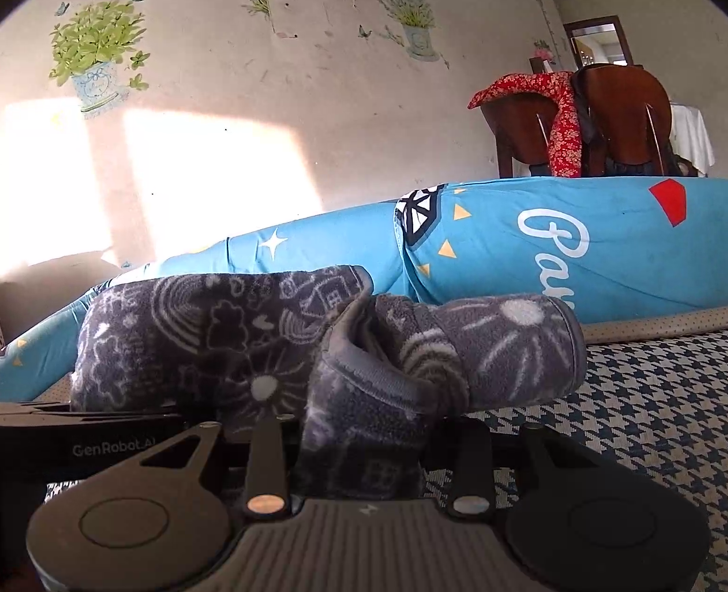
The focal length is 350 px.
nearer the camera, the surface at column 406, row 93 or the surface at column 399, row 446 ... The surface at column 399, row 446
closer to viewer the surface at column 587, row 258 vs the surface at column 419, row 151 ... The surface at column 587, row 258
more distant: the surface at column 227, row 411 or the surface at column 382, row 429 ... The surface at column 227, row 411
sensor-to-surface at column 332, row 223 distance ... 443 millimeters
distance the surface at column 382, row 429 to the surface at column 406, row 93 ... 1397 millimeters
